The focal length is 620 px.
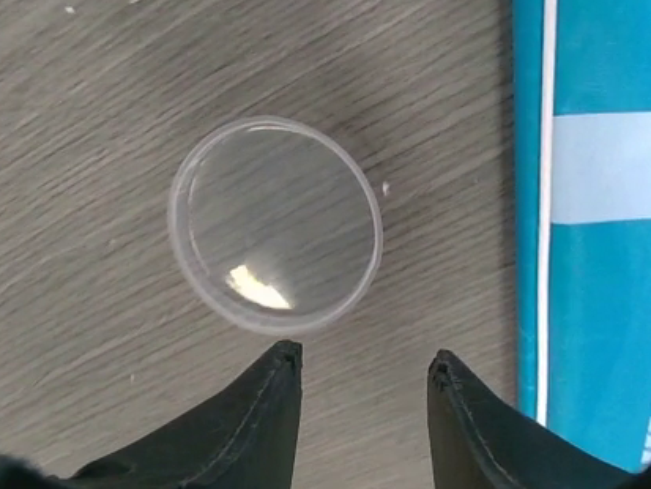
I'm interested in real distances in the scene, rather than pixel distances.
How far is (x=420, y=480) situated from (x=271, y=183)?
11.2 cm

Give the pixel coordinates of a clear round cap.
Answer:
(275, 245)

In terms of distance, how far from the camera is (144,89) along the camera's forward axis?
0.644 ft

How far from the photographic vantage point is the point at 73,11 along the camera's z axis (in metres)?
0.196

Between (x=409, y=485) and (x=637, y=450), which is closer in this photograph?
(x=637, y=450)

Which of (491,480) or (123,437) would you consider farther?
(123,437)

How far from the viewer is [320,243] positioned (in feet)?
0.637

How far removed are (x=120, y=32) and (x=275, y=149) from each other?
58mm

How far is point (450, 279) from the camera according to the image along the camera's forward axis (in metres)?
0.187

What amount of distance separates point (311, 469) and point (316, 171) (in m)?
0.105

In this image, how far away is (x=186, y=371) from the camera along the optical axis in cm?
21.7

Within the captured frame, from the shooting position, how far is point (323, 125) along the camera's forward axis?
0.609ft

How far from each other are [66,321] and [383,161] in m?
0.126

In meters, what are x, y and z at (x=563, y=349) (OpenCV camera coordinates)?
(0.068, 0.030, 0.170)

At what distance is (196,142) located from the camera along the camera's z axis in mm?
197

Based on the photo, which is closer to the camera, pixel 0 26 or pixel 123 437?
pixel 0 26

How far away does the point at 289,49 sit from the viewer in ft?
0.601

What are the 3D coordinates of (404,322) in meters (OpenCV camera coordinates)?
(0.025, 0.025, 0.194)
